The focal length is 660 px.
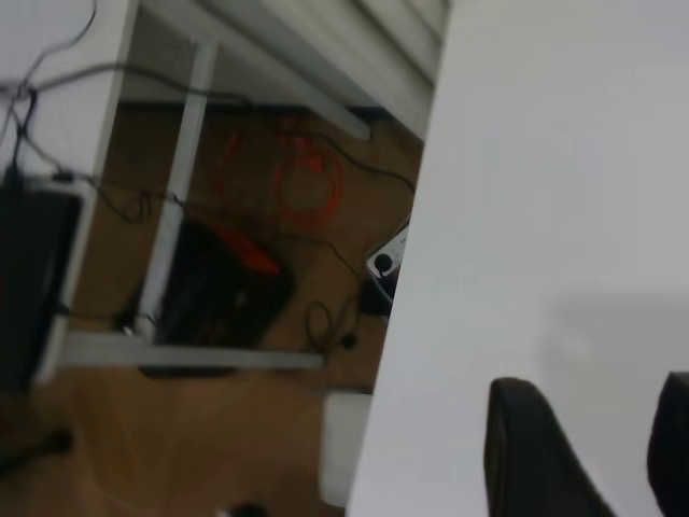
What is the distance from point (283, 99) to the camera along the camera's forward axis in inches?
68.33

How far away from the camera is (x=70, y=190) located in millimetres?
806

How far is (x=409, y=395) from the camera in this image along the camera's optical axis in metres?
0.527

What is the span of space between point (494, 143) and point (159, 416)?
155.5 centimetres

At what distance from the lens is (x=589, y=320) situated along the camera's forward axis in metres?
0.467

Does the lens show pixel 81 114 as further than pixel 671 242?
Yes

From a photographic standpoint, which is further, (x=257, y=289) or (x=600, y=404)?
(x=257, y=289)

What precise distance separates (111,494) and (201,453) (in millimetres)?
355

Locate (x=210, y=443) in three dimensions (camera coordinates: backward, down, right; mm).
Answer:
(-1739, 465, -371)

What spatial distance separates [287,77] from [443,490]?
99.9cm

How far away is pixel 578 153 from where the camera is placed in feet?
1.586

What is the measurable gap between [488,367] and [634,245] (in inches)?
5.35

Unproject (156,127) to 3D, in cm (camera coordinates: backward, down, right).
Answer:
(-199.9, -41.8, -58.8)

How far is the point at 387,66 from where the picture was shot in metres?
0.691

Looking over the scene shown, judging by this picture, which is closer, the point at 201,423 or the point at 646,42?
the point at 646,42

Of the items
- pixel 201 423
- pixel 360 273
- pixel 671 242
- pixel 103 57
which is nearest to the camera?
pixel 671 242

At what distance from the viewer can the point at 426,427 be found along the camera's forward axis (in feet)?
1.698

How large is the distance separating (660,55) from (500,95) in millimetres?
114

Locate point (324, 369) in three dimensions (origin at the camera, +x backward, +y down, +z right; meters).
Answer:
(-1.604, 0.253, -0.066)

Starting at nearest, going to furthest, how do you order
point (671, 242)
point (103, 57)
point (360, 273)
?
point (671, 242) → point (103, 57) → point (360, 273)

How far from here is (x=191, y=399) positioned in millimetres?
1789

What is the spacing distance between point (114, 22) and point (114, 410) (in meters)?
1.404

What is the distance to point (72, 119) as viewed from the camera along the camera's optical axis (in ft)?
2.629
